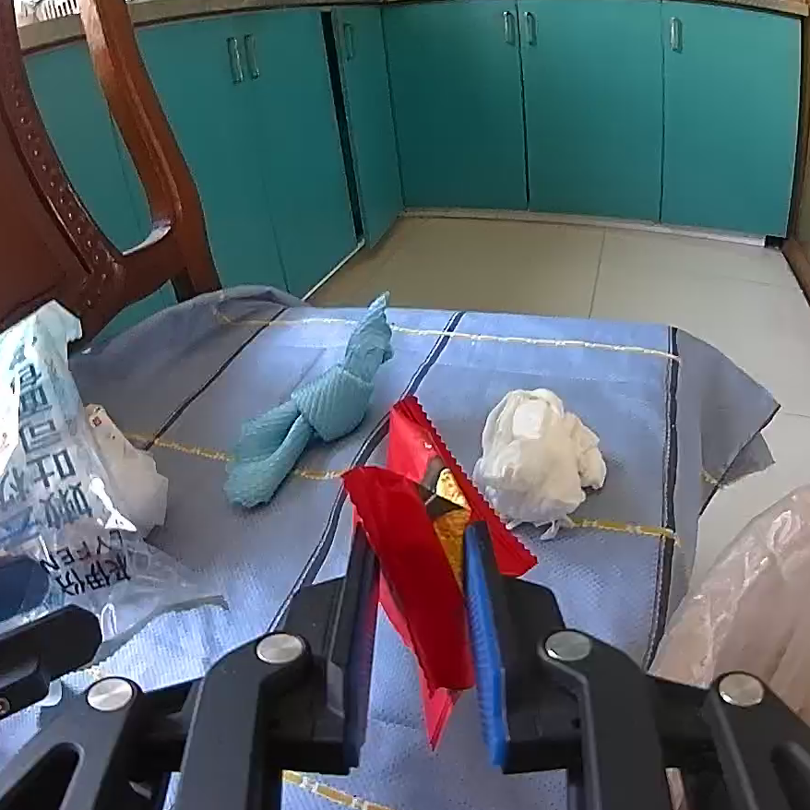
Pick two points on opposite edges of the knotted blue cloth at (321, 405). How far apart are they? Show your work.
Real size ≈ 12.8 cm
Edge pixels: (227, 496), (391, 340)
Size in the image = √((391 - 227)² + (496 - 340)²) = 226 px
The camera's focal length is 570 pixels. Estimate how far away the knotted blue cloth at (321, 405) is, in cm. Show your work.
Distance = focal length × real size / size in the image = 570 × 12.8 / 226 = 32.3 cm
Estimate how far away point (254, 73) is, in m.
1.020
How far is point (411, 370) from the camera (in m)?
0.386
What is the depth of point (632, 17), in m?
1.263
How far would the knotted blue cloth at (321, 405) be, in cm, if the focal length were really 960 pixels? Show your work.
Distance = focal length × real size / size in the image = 960 × 12.8 / 226 = 54.4 cm
